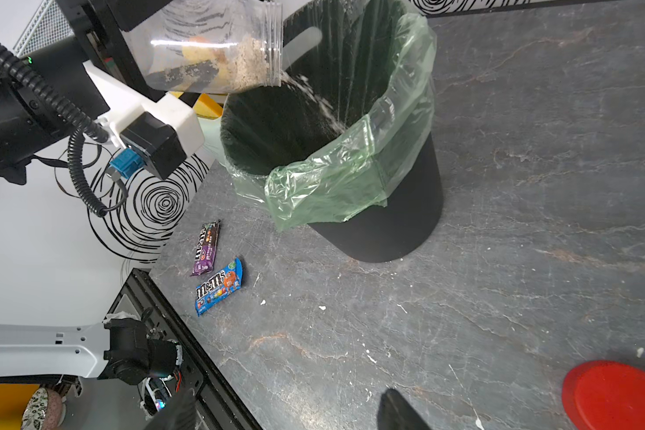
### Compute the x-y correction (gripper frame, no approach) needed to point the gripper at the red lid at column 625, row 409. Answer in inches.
right 10.8 in, then down 5.4 in

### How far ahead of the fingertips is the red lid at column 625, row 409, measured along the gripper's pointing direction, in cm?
9.6 cm

